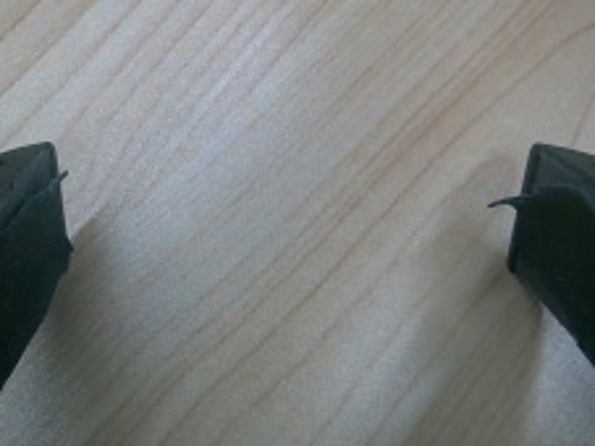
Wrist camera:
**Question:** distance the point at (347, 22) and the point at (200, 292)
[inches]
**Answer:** 2.7 in

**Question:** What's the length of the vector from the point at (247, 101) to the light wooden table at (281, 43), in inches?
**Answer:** 0.7 in

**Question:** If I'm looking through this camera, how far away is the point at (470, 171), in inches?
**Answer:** 4.5 in

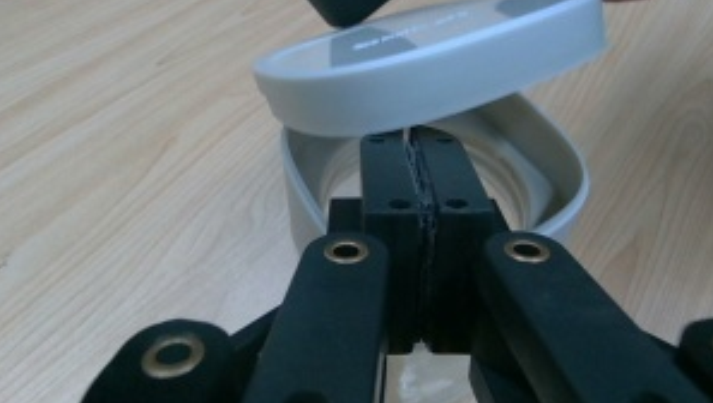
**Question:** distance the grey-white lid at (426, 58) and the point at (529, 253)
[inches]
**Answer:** 1.8 in

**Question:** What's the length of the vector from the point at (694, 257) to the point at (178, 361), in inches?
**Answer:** 10.1 in

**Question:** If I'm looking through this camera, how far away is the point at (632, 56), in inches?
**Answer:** 13.5 in

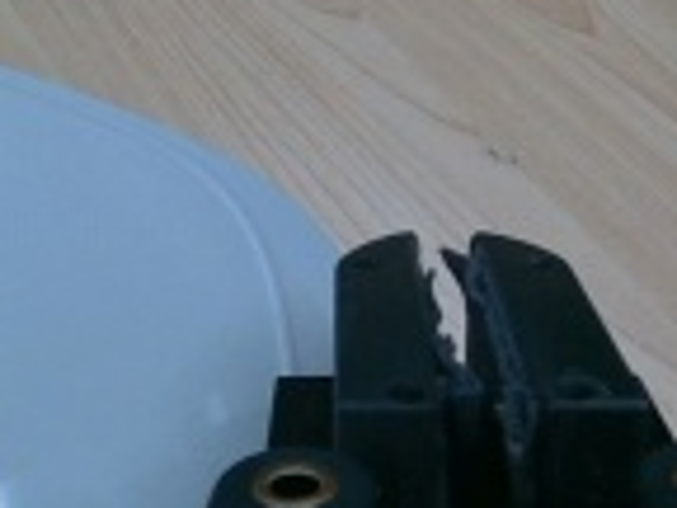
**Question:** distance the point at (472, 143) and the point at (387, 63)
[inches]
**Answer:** 1.7 in

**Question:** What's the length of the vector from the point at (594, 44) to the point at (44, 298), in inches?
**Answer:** 9.7 in

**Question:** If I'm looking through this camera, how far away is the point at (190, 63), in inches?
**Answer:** 12.5 in

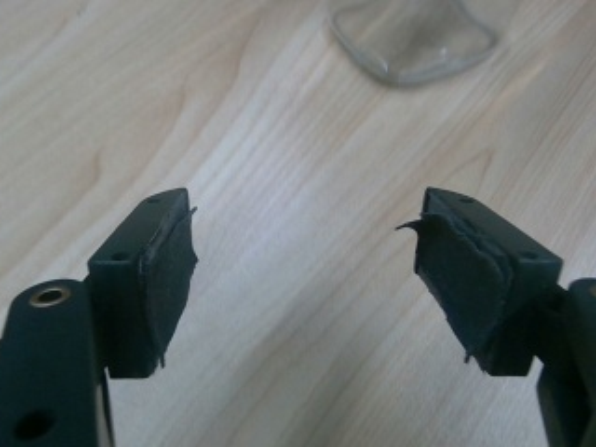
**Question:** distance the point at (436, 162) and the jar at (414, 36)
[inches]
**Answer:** 3.0 in

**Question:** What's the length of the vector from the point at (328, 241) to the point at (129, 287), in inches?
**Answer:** 3.5 in

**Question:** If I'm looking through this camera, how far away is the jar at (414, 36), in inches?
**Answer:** 7.9 in

